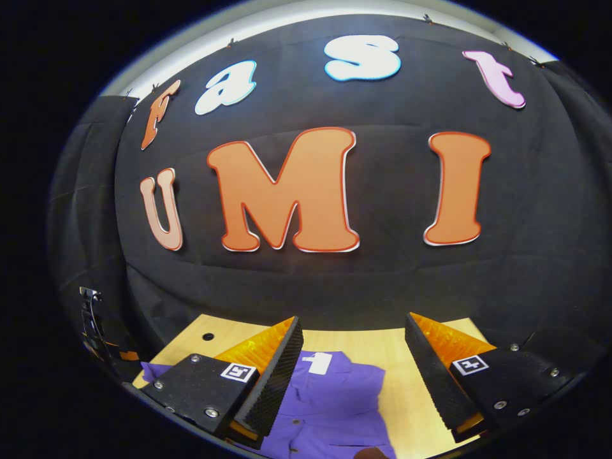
Prompt: Please verify whether the lens is less than 240mm from point (285, 131).
Response: no

Prompt: How far from the camera would you say point (474, 335) is?
Response: The camera's distance to point (474, 335) comes out to 403mm.

Prompt: Using depth, how far is point (255, 210) from point (296, 249)?
Response: The segment joining point (255, 210) and point (296, 249) has a length of 140mm.

Prompt: Could you tell me how far apart point (474, 335) and point (194, 150) really are?
Response: In the real scene, point (474, 335) and point (194, 150) are separated by 1058mm, point to point.

Prompt: What's the spatial distance between point (292, 150) and point (285, 131)?
Response: The 3D distance between point (292, 150) and point (285, 131) comes to 52mm.

Prompt: camera to point (194, 150) distance pls
Response: The camera is separated from point (194, 150) by 451mm.

